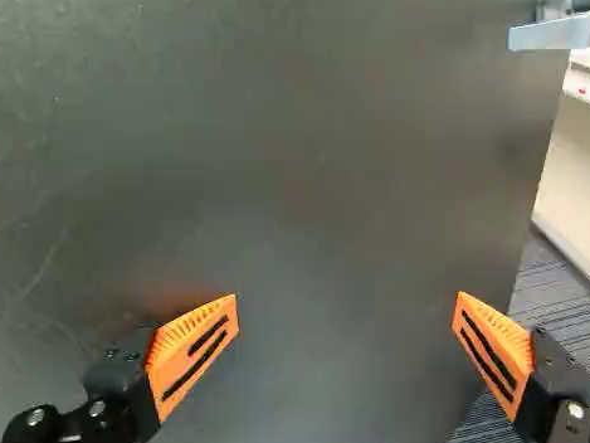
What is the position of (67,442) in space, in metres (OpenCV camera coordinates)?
(-0.077, 0.075, 0.107)

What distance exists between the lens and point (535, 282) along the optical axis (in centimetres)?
100.8

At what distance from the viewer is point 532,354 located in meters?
0.112

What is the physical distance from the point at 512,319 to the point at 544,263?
30.5cm

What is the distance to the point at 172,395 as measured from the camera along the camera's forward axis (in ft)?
0.442

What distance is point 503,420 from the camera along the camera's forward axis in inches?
29.53

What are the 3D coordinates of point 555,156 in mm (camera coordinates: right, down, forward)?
(1014, -257, 1042)

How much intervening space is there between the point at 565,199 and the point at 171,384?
4.632ft

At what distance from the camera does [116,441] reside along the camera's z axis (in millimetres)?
99

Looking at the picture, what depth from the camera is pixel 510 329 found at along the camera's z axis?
12.4 centimetres

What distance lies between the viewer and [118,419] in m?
0.106

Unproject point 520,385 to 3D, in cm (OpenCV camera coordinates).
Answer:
(8.8, 6.5, 10.3)

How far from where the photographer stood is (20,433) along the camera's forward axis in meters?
0.104

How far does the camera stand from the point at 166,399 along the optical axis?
13.0 cm
